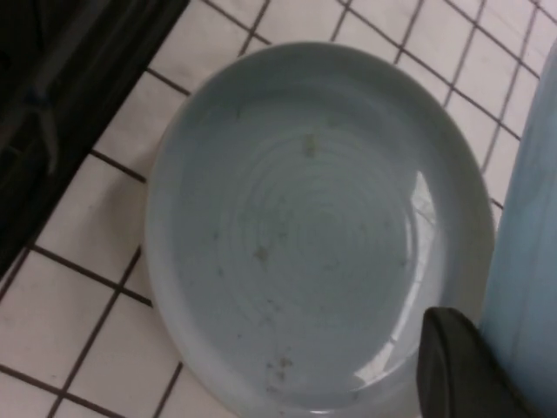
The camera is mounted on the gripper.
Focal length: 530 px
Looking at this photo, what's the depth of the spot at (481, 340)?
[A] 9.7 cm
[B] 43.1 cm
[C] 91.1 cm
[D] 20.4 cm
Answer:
[A]
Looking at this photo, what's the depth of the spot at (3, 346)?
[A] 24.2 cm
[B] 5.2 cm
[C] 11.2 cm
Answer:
[A]
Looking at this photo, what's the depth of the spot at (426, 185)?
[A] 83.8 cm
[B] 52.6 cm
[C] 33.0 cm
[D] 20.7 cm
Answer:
[C]
